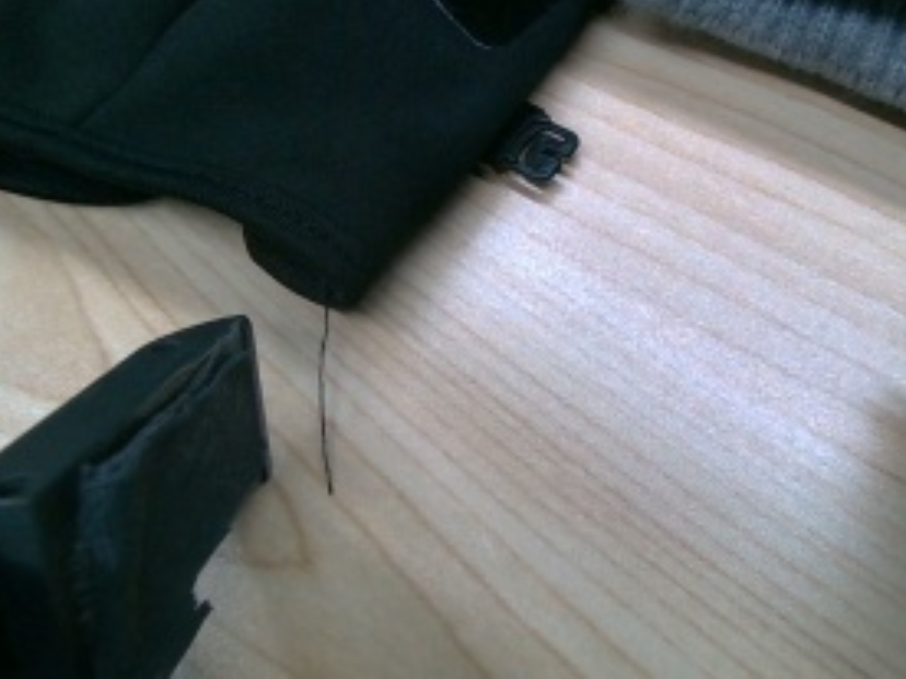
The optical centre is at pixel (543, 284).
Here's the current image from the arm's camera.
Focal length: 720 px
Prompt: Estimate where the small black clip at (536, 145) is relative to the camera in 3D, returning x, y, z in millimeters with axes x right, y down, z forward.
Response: [-1, -23, 117]

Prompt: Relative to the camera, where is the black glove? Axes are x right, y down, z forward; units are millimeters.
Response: [-42, -35, 108]

